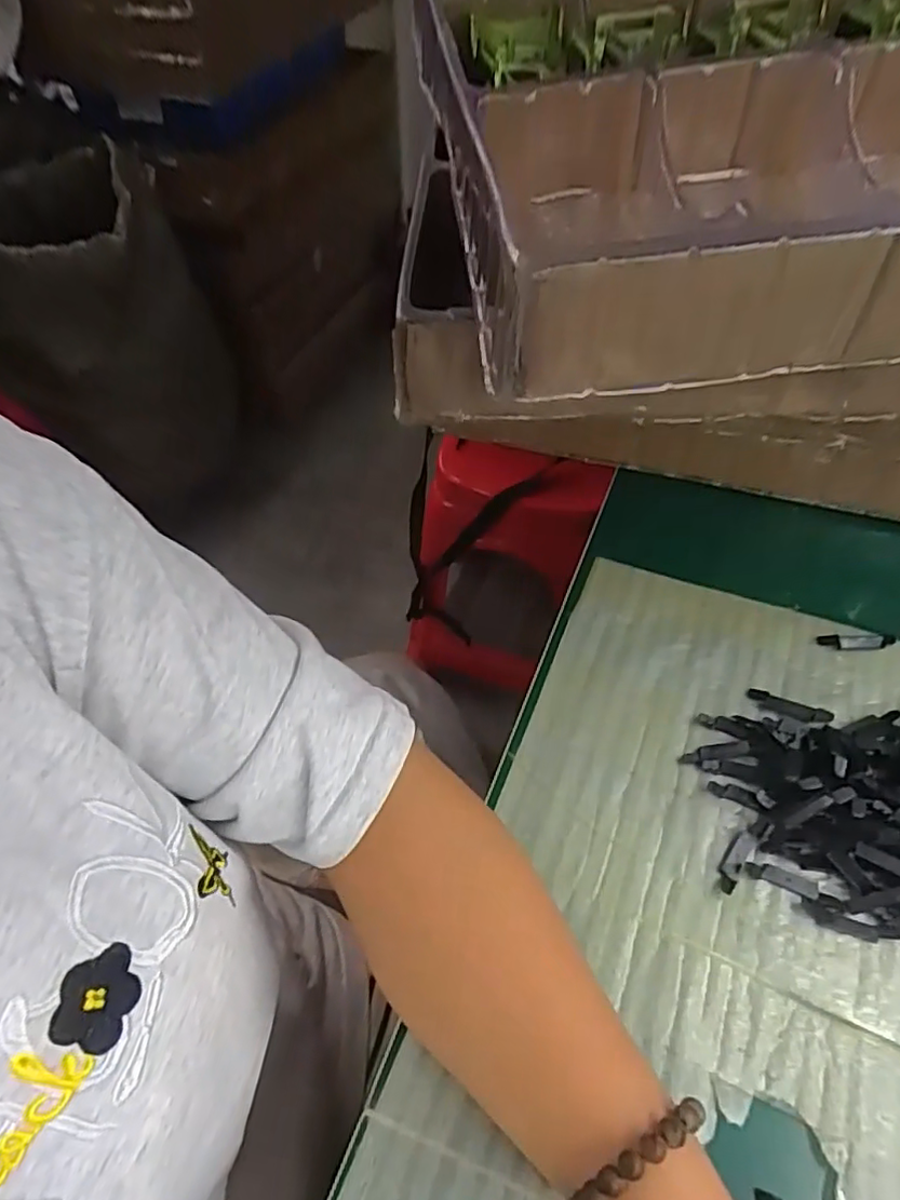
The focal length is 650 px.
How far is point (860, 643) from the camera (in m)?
0.36
